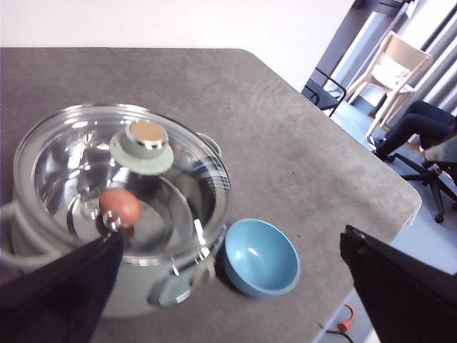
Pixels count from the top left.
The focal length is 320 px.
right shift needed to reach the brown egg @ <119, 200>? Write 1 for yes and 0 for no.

0

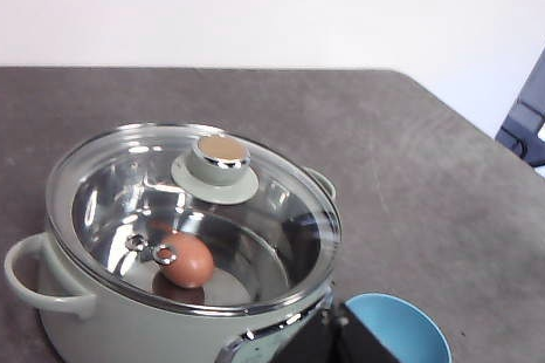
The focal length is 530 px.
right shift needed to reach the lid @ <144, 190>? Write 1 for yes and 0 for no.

0

